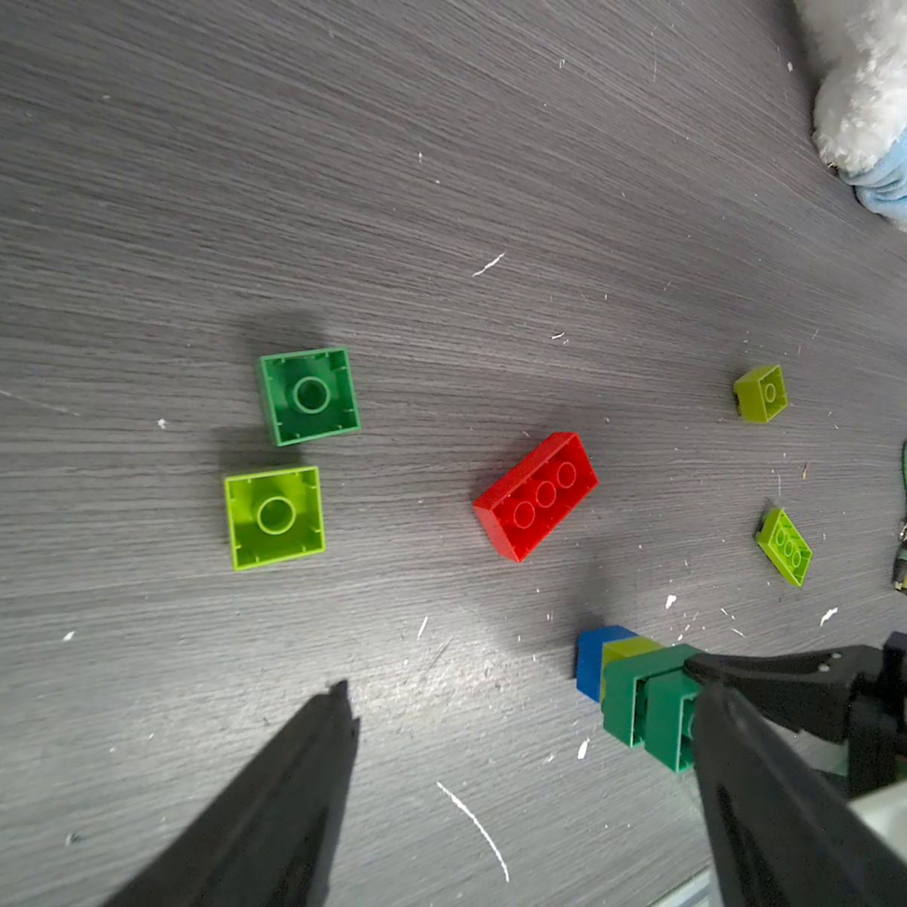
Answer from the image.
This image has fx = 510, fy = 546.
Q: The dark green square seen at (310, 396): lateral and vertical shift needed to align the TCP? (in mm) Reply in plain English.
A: 81 mm left and 11 mm up, then it's aligned.
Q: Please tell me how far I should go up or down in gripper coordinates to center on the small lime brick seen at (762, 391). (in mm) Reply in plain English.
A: The gripper's vertical error to the small lime brick seen at (762, 391), expressed in its own frame, is 52 mm down.
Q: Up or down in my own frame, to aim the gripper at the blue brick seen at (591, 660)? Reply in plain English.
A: In the gripper's frame, the vertical direction toward the blue brick seen at (591, 660) is down.
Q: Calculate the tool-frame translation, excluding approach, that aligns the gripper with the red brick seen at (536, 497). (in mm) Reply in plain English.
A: The in-plane displacement from the gripper axis to the red brick seen at (536, 497) amounts to 12 mm right and 53 mm down.
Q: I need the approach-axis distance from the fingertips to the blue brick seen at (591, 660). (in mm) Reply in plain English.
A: Approx. 141 mm.
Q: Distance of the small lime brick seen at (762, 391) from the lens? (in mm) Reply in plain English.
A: 371 mm.
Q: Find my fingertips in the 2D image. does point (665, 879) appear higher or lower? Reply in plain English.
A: Point (665, 879) is lower in the 2D image.
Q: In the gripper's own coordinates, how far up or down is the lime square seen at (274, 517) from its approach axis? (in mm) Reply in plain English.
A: In the gripper's frame, the vertical correction needed to align with the lime square seen at (274, 517) is 25 mm down.
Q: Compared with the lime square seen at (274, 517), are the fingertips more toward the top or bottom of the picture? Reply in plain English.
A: The fingertips are nearer the bottom of the picture than the lime square seen at (274, 517).
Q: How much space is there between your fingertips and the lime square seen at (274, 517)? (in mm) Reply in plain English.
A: Approximately 135 mm.
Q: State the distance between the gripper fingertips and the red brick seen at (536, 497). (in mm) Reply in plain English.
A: Approximately 162 mm.
